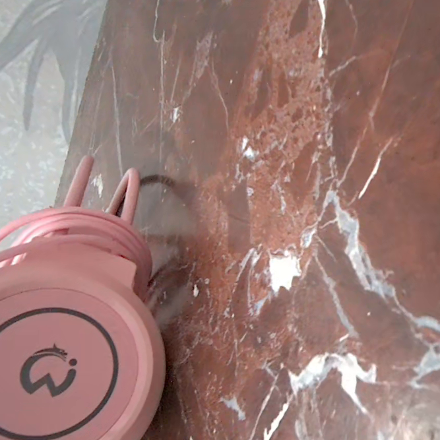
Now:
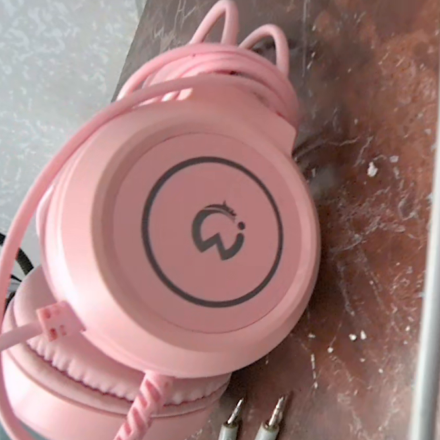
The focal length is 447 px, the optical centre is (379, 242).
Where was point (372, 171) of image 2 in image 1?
[195, 292]
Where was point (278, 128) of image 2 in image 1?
[117, 267]
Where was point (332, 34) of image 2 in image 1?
[175, 173]
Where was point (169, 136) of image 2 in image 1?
out of view
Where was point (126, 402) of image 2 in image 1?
out of view
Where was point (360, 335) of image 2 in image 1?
out of view
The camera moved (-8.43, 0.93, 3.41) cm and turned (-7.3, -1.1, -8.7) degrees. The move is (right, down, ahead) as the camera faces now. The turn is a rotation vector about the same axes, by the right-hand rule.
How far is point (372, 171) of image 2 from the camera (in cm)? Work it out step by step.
Match in image 1: (195, 292)
Lens distortion: small, but non-square pixels can throw off triangulation
Depth by eye ≈ 19.0 cm
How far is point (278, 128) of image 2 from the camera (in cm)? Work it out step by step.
Match in image 1: (117, 267)
Lens distortion: small, but non-square pixels can throw off triangulation
Depth by eye ≈ 19.5 cm
